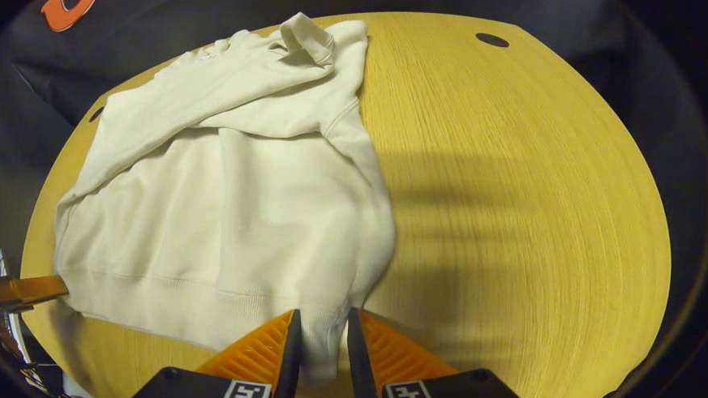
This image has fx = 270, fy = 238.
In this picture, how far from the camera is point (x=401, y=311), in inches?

I'd estimate 5.5 inches.

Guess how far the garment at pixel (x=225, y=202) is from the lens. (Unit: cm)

The camera is 16.9 centimeters from the garment at pixel (x=225, y=202).

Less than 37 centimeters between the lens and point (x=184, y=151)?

yes

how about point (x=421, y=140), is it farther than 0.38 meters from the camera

no

